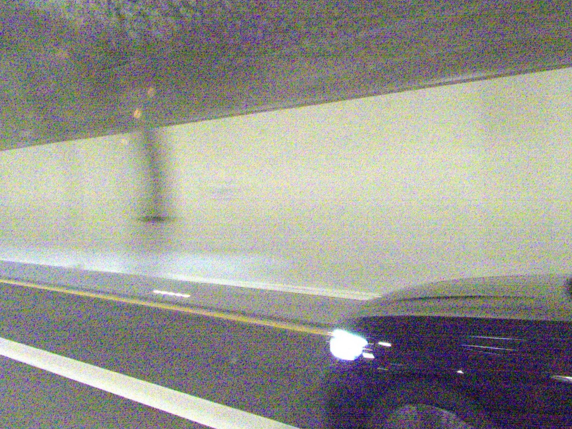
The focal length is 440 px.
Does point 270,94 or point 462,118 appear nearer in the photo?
point 462,118

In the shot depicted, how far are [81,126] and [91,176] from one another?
117 cm

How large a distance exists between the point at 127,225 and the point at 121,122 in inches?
86.0

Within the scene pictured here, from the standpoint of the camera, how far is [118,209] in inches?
407

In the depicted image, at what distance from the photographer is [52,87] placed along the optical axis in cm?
1033

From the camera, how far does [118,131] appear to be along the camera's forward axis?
9908mm

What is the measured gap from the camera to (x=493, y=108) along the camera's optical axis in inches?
226

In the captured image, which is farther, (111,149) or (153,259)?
(111,149)

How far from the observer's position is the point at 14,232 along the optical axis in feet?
42.0

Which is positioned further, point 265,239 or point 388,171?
point 265,239

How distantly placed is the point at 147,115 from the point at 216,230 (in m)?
2.72

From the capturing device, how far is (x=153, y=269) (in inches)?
367

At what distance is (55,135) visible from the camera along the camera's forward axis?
11207 millimetres

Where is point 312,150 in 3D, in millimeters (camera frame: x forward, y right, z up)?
(7347, 447, 1031)

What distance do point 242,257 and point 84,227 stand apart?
5.04m

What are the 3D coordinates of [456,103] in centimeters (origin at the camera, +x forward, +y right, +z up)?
(595, 233, 146)

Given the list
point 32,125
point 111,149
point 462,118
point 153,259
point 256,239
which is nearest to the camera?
point 462,118

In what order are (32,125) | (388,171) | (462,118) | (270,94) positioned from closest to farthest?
(462,118) → (388,171) → (270,94) → (32,125)

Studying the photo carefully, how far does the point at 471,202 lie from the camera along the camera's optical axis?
6.05 m

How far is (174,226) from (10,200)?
6885mm

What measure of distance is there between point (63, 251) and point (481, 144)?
991 cm

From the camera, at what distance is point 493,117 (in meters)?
5.75

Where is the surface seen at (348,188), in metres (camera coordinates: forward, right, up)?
(7.08, 1.01, 0.39)
